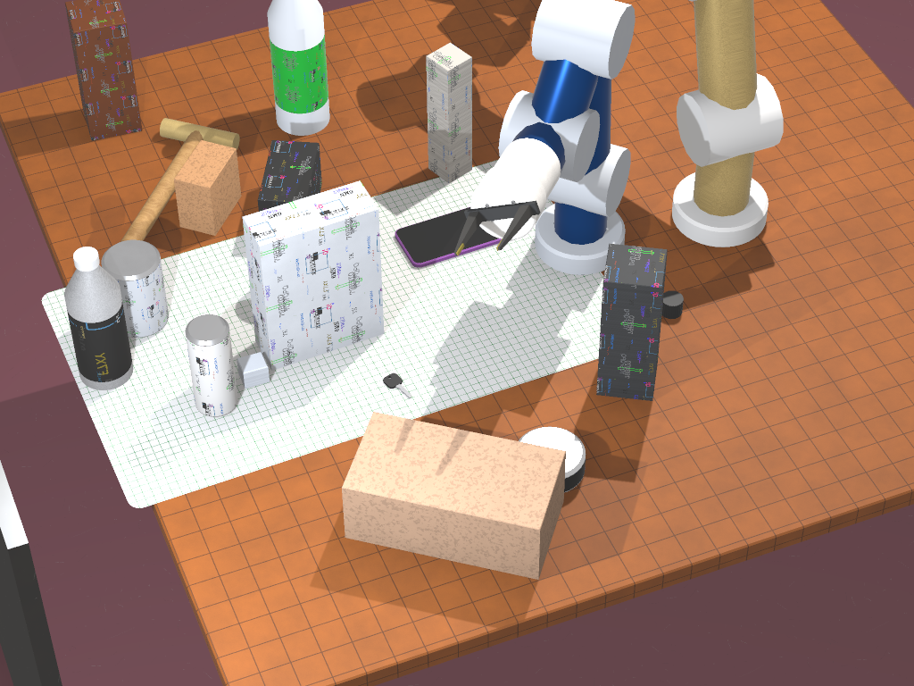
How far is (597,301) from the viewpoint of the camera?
9.193 ft

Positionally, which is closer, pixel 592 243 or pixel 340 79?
pixel 592 243

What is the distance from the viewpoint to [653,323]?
2581 millimetres

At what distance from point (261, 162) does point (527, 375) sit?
546 mm

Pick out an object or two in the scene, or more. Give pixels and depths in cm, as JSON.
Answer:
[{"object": "cap", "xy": [672, 305], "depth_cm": 276.4}]

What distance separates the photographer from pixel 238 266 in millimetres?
2852

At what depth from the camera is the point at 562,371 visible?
2.716 meters

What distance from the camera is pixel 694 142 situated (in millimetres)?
2784

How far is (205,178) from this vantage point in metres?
2.844

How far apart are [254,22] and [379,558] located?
215.1cm

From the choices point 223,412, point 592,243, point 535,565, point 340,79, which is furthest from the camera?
point 340,79

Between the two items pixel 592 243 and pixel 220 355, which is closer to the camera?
pixel 220 355

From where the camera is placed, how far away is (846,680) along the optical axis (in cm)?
328.3

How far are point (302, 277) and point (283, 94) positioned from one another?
17.82 inches

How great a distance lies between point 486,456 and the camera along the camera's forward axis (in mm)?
2495

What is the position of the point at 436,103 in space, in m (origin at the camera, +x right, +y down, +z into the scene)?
(-0.028, -0.321, 2.884)

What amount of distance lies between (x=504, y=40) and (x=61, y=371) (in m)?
1.066

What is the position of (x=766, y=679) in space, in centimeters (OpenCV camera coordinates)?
(47.2, 51.3, 328.5)
